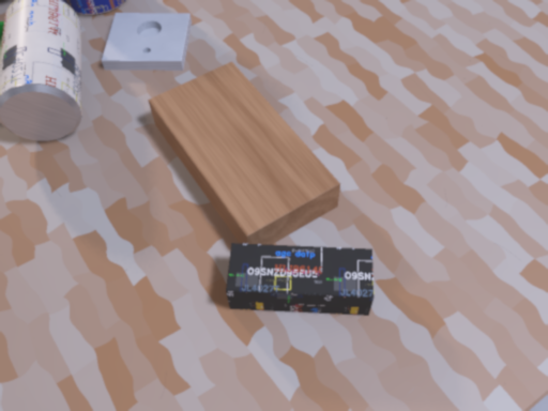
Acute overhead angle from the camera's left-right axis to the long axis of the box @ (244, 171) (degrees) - 57°
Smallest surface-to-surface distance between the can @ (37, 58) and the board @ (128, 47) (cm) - 2 cm
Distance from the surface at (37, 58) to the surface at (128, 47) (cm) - 10 cm
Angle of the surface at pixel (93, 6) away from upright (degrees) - 0°
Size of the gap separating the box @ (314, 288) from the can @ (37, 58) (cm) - 18 cm
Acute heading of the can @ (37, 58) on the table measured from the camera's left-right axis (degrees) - 79°
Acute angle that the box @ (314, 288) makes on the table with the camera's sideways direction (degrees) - 4°
